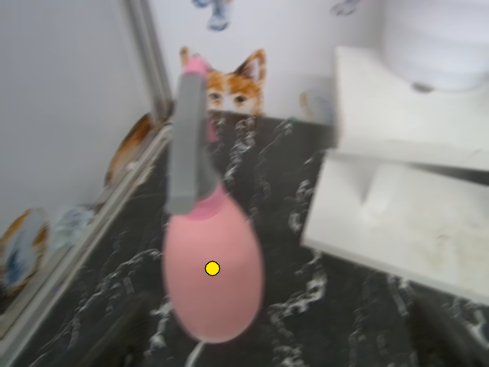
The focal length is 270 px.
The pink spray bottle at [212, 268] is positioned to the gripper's left.
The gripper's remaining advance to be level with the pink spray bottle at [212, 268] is 6.3 cm.
